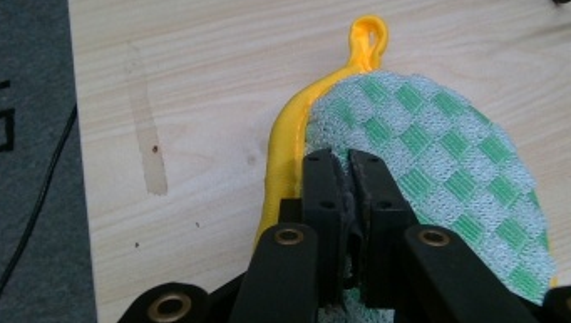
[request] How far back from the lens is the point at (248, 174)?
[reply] Roughly 16.9 centimeters from the viewpoint.
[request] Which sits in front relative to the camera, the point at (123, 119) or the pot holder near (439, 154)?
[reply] Looks like the pot holder near (439, 154).
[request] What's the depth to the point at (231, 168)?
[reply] Depth: 17.1 centimeters.
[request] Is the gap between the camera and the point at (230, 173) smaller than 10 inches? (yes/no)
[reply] Yes
